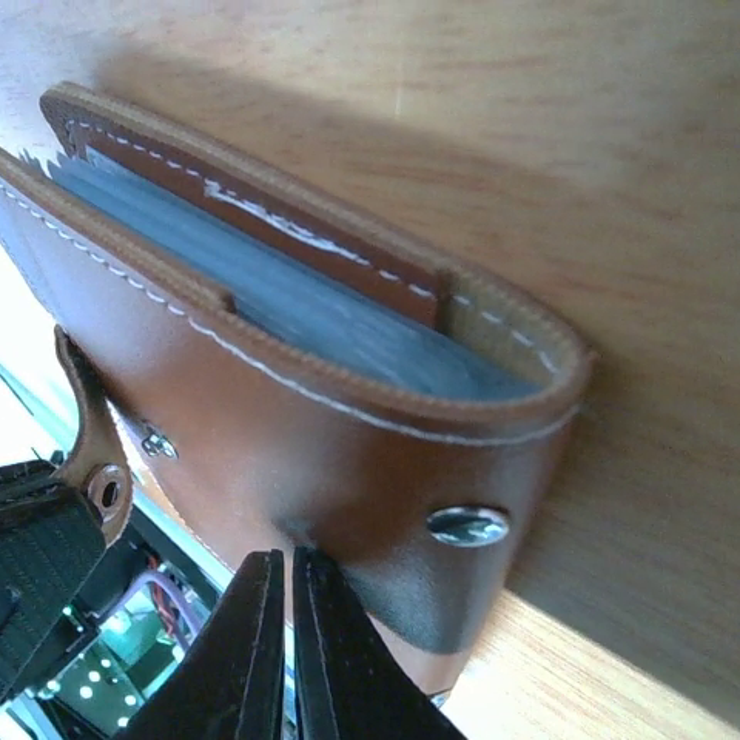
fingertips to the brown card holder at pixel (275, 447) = 0.039 metres
